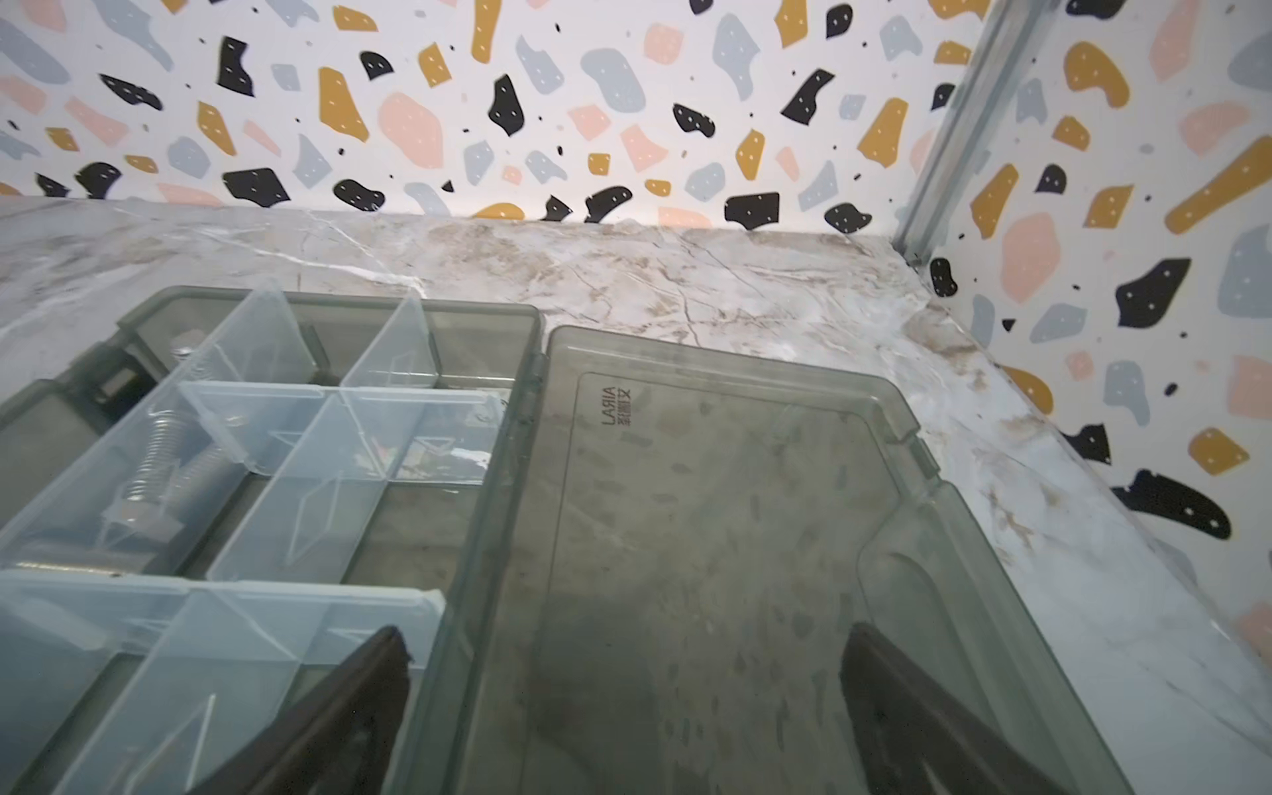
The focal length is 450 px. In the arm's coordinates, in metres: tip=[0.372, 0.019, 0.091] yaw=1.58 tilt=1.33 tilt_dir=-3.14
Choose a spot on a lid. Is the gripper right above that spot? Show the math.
Lid: pixel (723, 550)
Where the gripper would land: (612, 754)
Offset right in the picture ~ 0.048 m
Offset up in the picture ~ 0.069 m
Picture right, in the arm's axes = (cos(yaw), sin(yaw)) = (cos(1.58), sin(1.58)) = (-0.009, 1.000)
Picture up, in the arm's axes = (-sin(yaw), cos(yaw)) = (-1.000, -0.009)
Move = offset right * picture right + offset up * picture up = 0.048 * (-0.009, 1.000) + 0.069 * (-1.000, -0.009) = (-0.069, 0.047) m
Goal = tip + move = (0.372, 0.019) + (-0.069, 0.047) = (0.303, 0.066) m
Distance to move = sqrt((-0.069)**2 + 0.047**2) = 0.083 m
Lined up (within 0.02 m)? 0.083 >= 0.02, so no
